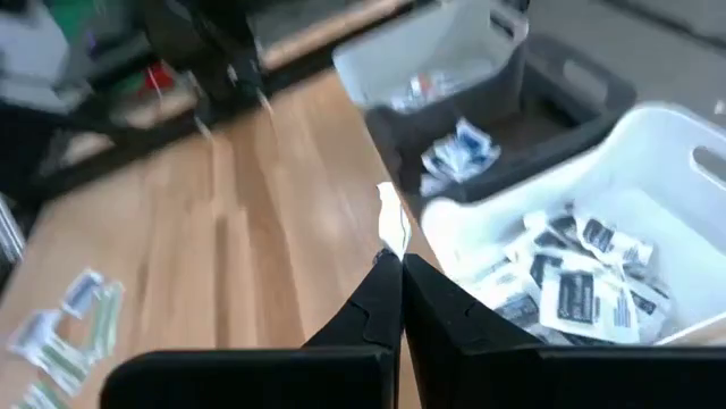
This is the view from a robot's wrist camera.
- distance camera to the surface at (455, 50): 49 centimetres
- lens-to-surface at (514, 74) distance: 38 centimetres
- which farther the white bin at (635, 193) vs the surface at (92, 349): the surface at (92, 349)
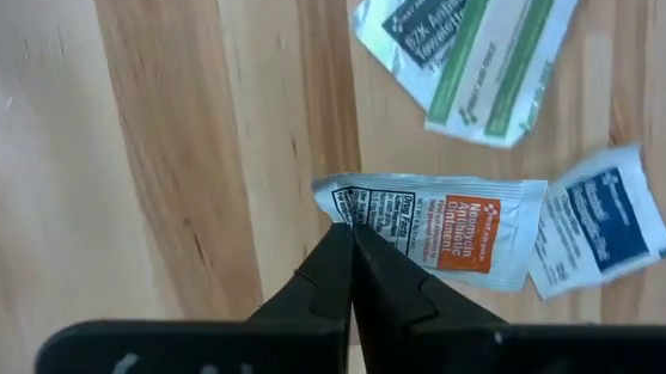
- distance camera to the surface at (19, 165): 14 centimetres
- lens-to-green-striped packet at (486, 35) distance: 13 centimetres
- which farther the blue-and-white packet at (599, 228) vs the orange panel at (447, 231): the blue-and-white packet
